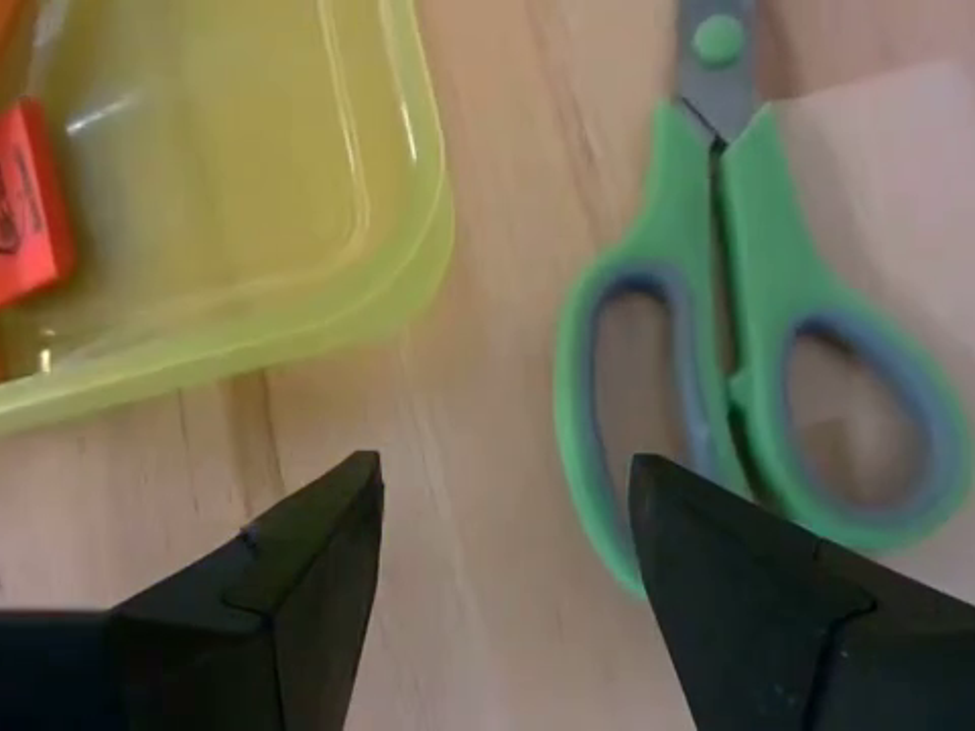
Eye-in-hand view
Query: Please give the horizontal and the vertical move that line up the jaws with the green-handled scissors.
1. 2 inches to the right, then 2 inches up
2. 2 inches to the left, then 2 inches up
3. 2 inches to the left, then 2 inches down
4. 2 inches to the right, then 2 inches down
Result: 1
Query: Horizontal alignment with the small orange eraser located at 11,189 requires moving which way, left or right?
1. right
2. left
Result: 2
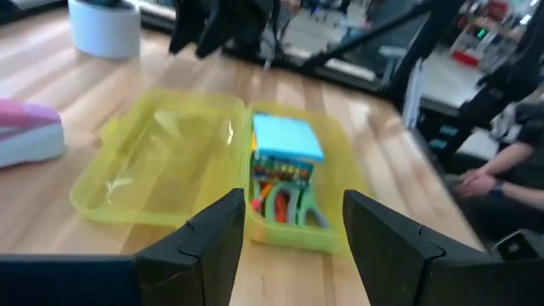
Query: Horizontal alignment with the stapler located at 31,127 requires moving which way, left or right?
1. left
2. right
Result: 1
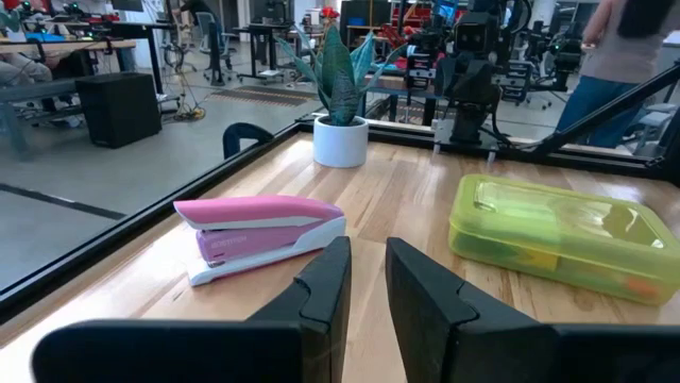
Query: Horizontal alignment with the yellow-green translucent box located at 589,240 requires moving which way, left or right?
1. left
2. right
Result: 2
